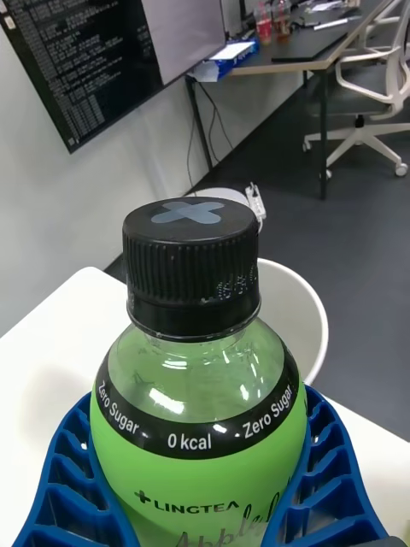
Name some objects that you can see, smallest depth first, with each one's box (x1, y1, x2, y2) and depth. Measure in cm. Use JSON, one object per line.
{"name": "white trash bin", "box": [258, 259, 329, 385], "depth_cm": 40.9}
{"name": "black monitor screen", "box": [0, 0, 225, 151], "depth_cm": 121.8}
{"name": "wooden desk", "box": [186, 0, 392, 199], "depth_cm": 162.8}
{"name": "black desk mat", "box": [271, 24, 348, 62], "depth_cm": 162.8}
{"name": "white office chair", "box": [303, 0, 410, 176], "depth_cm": 173.4}
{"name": "white power strip", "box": [245, 182, 266, 222], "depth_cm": 210.6}
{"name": "white trash bin", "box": [188, 187, 249, 207], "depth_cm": 220.3}

